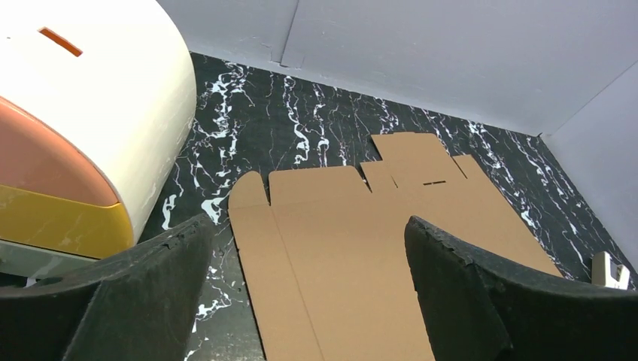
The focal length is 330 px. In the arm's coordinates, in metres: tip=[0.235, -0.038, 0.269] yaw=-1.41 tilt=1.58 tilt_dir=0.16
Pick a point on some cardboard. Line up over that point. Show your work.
Cardboard: pixel (320, 240)
Where the gripper would land: (227, 352)
Offset right in the image ≈ 0.103 m
Offset up in the image ≈ 0.149 m
Image right, in the arm's axes = (cos(yaw), sin(yaw)) = (cos(-1.41), sin(-1.41)) = (0.160, -0.987)
Image up, in the arm's axes = (-sin(yaw), cos(yaw)) = (0.987, 0.160)
Move = offset right * image right + offset up * image up = 0.103 * (0.160, -0.987) + 0.149 * (0.987, 0.160) = (0.164, -0.078) m
New position = tip + move = (0.235, -0.038) + (0.164, -0.078) = (0.399, -0.116) m
Distance to move = sqrt(0.164^2 + (-0.078)^2) = 0.182 m
Lined up to begin with (within 0.02 m)? 0.182 >= 0.02, so no
